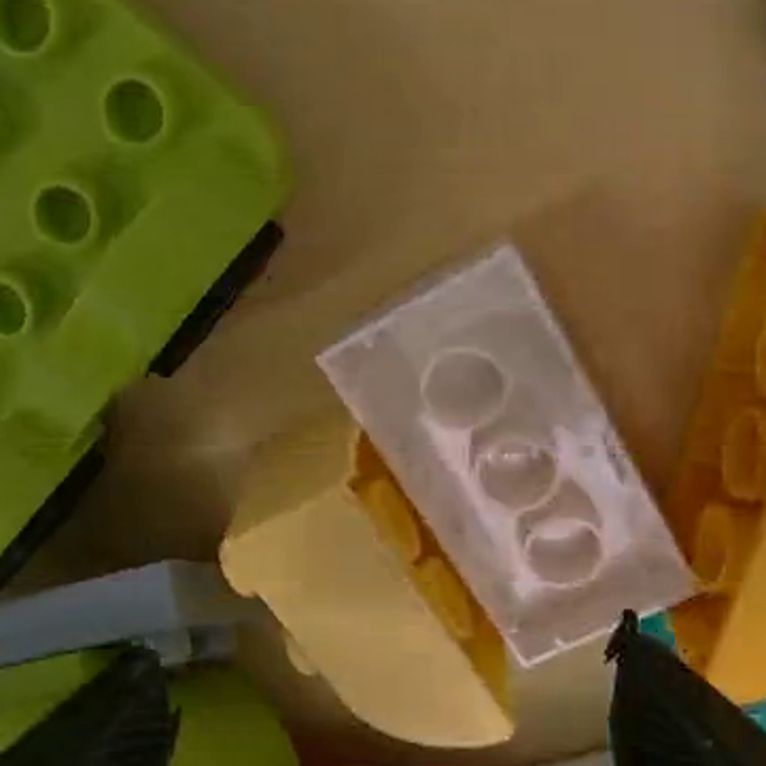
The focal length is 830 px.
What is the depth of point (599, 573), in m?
0.13
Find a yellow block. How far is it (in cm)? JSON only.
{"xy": [329, 542], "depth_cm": 11.0}
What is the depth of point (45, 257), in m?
0.11
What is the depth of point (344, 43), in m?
0.12
